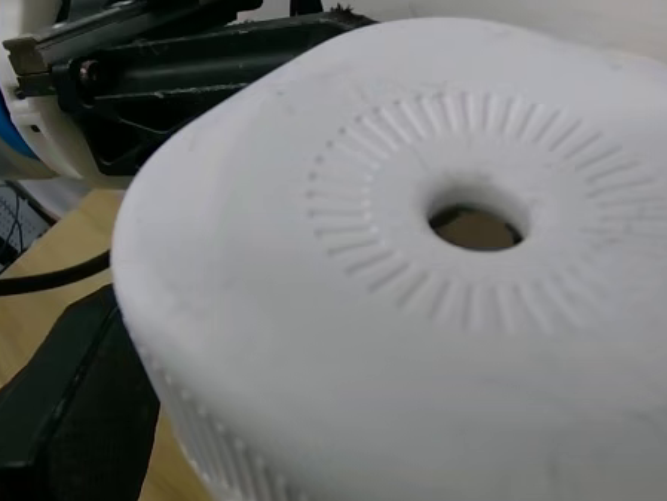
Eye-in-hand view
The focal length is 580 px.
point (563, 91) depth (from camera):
0.066 metres.
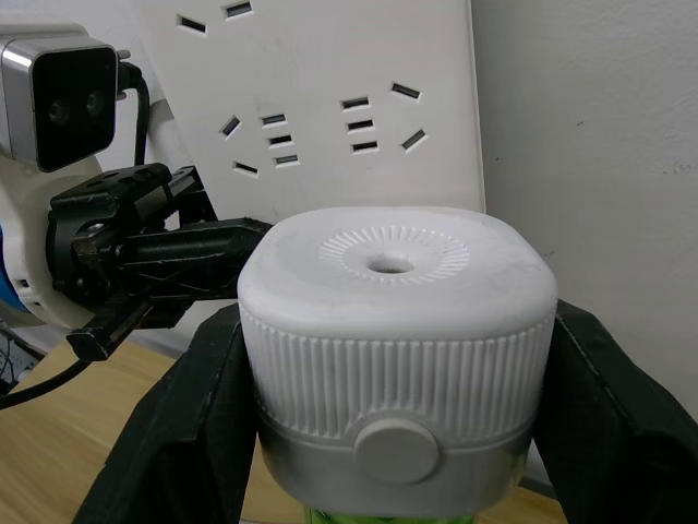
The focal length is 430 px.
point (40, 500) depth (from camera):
0.366 metres.
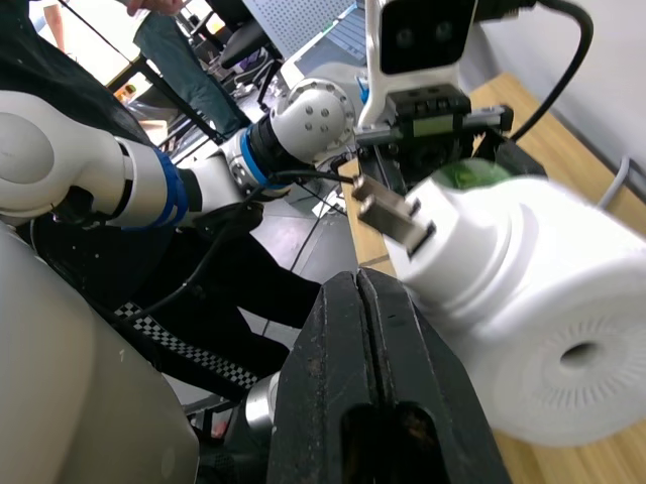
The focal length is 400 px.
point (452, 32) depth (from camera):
0.167 metres.
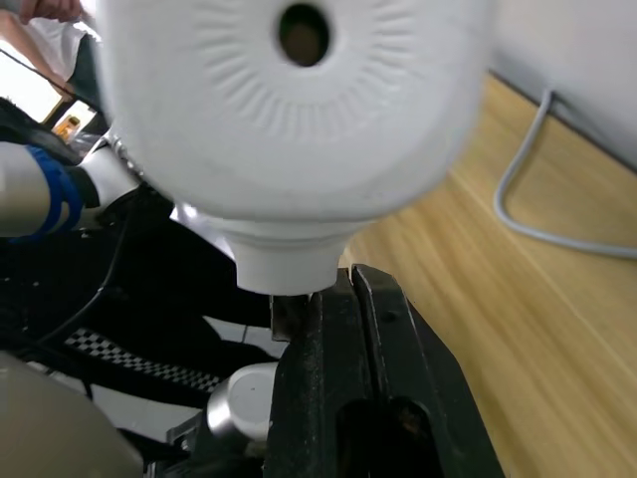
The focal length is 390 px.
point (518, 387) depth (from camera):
0.246 metres.
